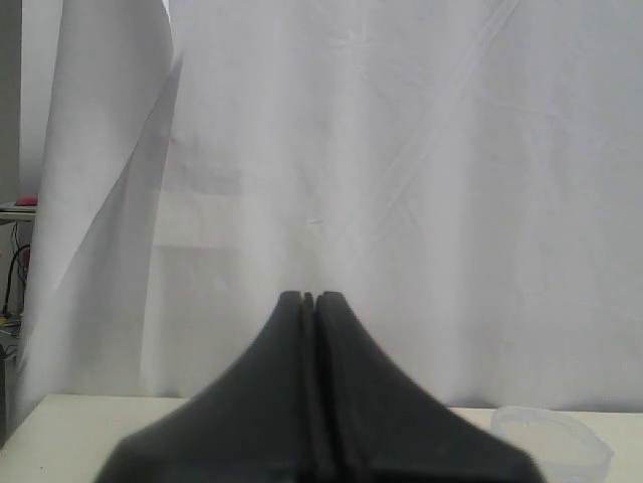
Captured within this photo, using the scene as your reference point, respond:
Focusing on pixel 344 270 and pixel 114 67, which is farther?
pixel 344 270

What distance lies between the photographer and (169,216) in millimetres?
653

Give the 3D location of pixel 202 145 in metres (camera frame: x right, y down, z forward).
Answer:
(-0.152, -0.095, 0.642)

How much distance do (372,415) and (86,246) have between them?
66.1cm

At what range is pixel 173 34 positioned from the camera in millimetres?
619

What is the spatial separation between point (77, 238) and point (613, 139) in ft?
2.43

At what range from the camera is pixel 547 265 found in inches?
29.03

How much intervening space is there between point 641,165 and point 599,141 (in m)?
0.07

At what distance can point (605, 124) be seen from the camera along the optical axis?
704 millimetres

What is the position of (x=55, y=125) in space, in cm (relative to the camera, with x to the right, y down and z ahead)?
(-31.5, -11.2, 59.7)

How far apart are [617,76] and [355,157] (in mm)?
379

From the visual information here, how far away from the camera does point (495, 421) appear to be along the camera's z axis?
1.301 feet

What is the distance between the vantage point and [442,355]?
2.426 ft

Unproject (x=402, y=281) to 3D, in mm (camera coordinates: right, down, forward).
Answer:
(120, 90, 716)

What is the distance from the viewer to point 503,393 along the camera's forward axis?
75.9cm

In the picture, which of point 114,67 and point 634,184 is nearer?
point 114,67

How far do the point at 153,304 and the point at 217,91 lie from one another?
0.30 meters

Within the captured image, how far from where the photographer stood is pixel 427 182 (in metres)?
0.70

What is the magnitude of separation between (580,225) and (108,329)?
2.245 feet

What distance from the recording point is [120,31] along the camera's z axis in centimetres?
57.6
